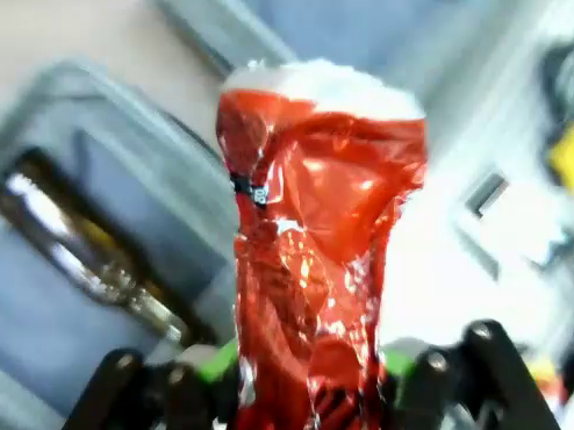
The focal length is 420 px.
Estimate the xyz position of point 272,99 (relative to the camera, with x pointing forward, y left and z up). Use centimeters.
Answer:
(10.5, 0.4, 3.0)

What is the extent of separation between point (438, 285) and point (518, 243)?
12.3 cm

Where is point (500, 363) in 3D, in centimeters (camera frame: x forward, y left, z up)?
(9.7, -5.6, -3.9)

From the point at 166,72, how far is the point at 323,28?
0.414 ft

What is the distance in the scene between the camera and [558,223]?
58.2 centimetres

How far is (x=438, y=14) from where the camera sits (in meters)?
0.33

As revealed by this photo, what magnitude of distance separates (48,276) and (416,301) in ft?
1.43

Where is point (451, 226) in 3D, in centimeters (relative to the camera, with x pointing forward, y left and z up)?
(53.1, -21.8, -1.6)

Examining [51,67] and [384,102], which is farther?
[51,67]

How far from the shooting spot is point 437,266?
53.4 cm

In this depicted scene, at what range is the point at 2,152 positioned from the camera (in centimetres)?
24.0

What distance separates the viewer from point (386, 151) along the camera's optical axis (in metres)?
0.11

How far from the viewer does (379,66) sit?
0.32 metres

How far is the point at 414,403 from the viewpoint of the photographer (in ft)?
0.29

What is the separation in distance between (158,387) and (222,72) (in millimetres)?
248

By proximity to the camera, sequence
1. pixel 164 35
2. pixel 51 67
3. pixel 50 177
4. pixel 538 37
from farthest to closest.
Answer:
pixel 538 37 > pixel 164 35 > pixel 50 177 > pixel 51 67

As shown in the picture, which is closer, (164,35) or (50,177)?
(50,177)

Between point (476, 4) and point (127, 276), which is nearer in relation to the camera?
point (127, 276)

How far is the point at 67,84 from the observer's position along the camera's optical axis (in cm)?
23.9

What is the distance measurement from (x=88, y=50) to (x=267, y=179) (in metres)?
0.25

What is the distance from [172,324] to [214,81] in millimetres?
179

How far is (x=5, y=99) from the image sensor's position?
10.25 inches

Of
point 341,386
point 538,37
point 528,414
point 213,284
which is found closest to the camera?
point 528,414
